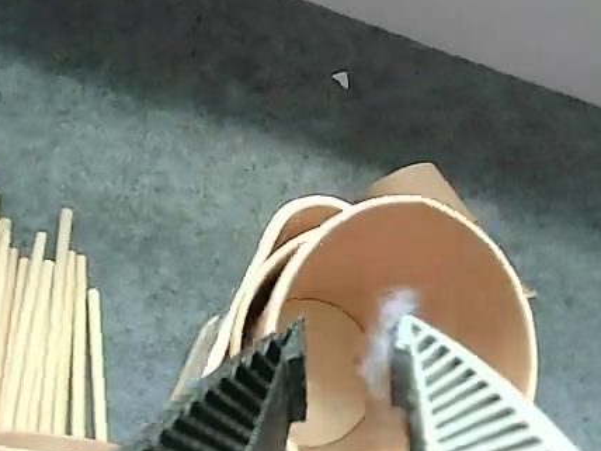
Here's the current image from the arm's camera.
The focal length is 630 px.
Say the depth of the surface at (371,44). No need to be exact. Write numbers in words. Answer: forty-one centimetres
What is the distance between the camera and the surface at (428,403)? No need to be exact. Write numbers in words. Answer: ten centimetres
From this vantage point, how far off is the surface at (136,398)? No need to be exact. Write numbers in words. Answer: thirty centimetres
